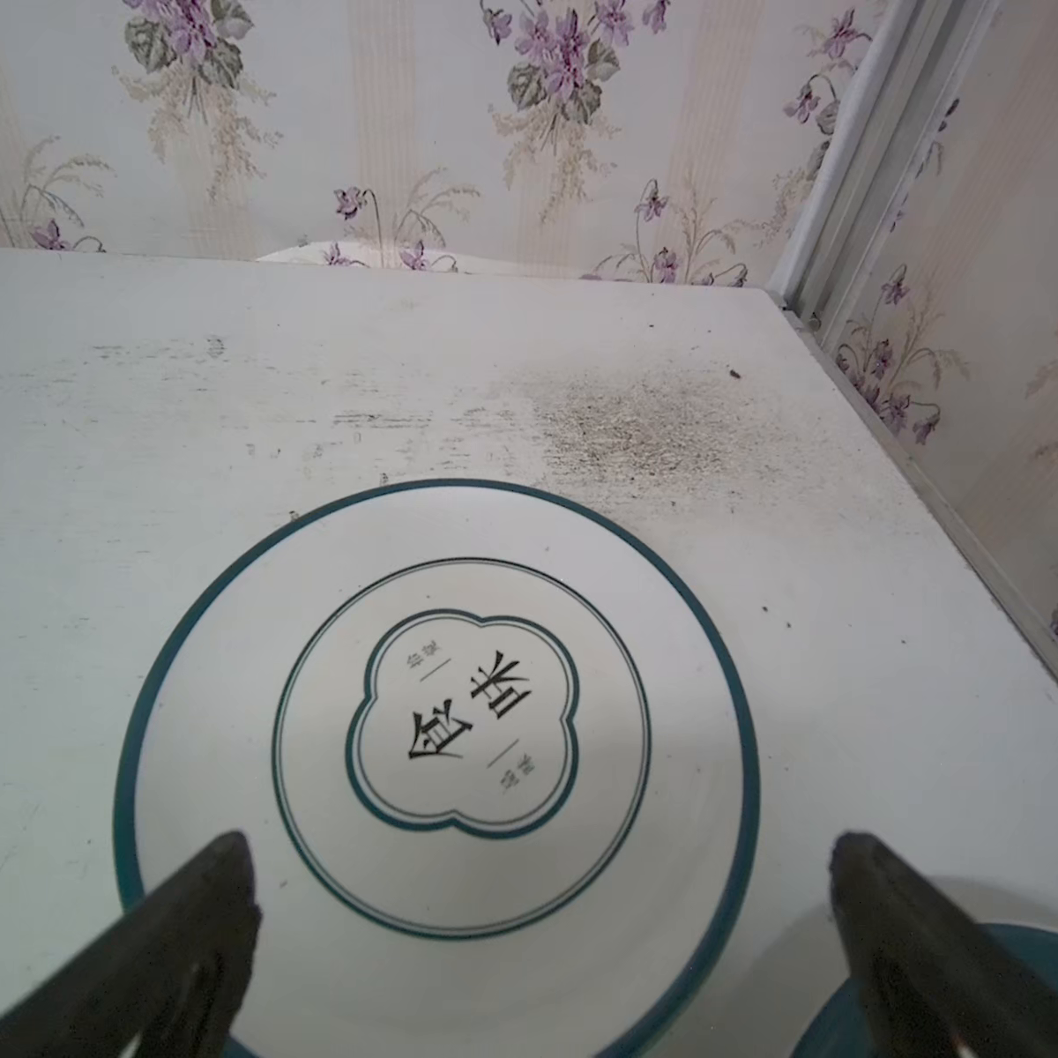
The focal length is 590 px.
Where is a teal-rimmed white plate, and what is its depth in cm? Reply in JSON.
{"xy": [442, 696], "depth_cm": 19.9}
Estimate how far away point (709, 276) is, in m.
0.468
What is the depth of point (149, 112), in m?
0.358
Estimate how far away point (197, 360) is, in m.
0.304
